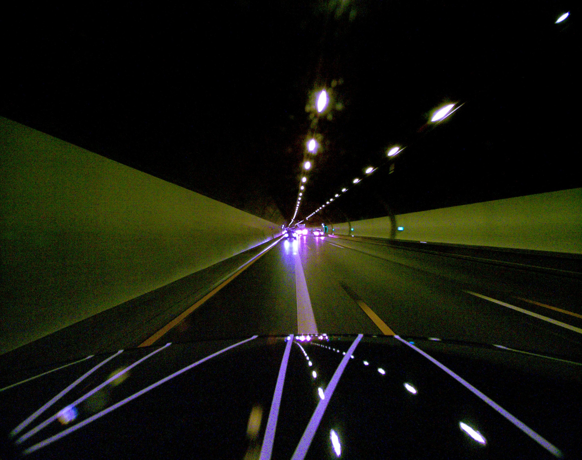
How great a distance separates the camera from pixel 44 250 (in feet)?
10.4

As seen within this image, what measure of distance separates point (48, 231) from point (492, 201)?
756 inches

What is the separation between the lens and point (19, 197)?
2.89 meters

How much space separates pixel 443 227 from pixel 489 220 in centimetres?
424

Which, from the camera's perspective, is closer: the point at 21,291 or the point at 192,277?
the point at 21,291

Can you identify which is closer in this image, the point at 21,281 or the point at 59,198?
the point at 21,281

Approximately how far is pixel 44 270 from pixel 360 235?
39604mm

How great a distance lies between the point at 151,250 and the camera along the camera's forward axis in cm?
551

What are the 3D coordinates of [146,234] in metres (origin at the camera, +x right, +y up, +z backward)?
(-3.85, -0.06, -5.40)

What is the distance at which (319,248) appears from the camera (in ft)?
59.7

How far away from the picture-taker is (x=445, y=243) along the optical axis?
17.2 metres

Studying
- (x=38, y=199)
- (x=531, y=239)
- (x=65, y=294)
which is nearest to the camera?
(x=38, y=199)

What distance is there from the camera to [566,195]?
31.0 ft

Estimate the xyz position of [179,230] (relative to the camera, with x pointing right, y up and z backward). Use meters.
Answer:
(-3.82, 0.05, -6.93)

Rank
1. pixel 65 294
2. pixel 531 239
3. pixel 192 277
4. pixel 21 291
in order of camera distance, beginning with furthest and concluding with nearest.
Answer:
pixel 531 239 > pixel 192 277 > pixel 65 294 > pixel 21 291

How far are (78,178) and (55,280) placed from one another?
177 centimetres

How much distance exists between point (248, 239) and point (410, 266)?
1189 centimetres

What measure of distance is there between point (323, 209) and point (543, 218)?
1847 inches

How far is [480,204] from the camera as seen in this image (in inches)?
544

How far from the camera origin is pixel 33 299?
294 cm

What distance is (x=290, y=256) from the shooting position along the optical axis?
13223 mm

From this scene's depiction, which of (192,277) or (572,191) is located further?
(572,191)

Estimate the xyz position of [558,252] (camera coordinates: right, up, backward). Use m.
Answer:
(12.80, -0.97, -9.82)
